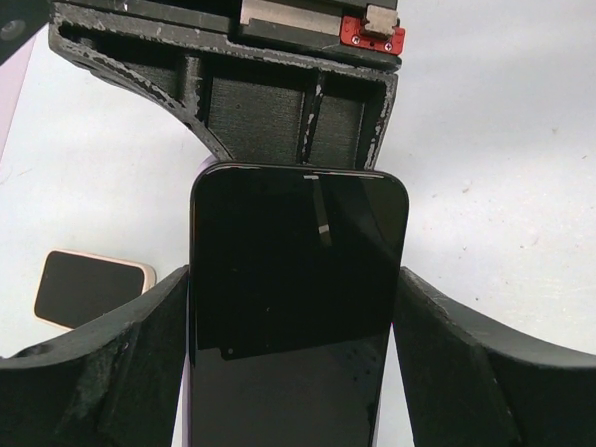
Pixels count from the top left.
Input: Is distance camera to the phone at (296, 246) smaller than 30 cm?
Output: yes
Input: Is distance camera to the surface at (195, 87) smaller than 20 cm?
Output: yes
Input: Is distance camera to the surface at (231, 244) smaller than 30 cm?
Output: yes
Input: Is distance camera to the surface at (260, 250) smaller than 30 cm?
Output: yes
Input: Is distance camera to the surface at (444, 75) smaller than 22 cm?
Output: no
